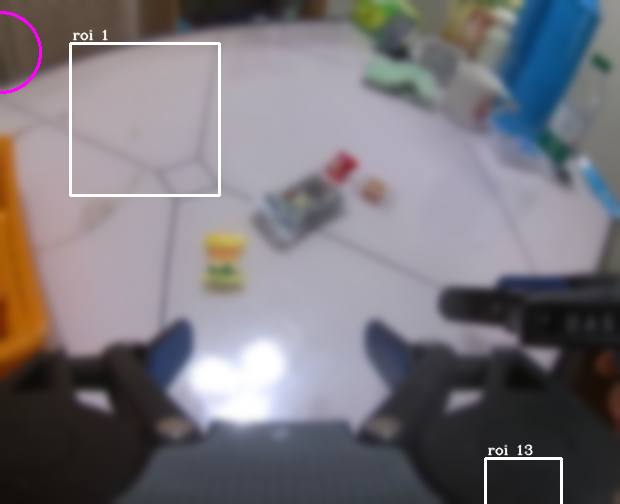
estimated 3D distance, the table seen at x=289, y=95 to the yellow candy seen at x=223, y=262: 11in
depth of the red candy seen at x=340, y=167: 14in
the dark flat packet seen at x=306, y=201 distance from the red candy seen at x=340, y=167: 3in
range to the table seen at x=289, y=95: 18in
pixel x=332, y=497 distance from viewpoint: 2in
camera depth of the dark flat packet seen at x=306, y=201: 12in
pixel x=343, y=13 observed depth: 46in
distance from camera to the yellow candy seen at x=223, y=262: 10in
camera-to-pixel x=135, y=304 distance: 9in
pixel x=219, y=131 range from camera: 15in
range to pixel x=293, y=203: 12in
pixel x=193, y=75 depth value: 17in
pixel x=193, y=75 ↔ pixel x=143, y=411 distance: 19in
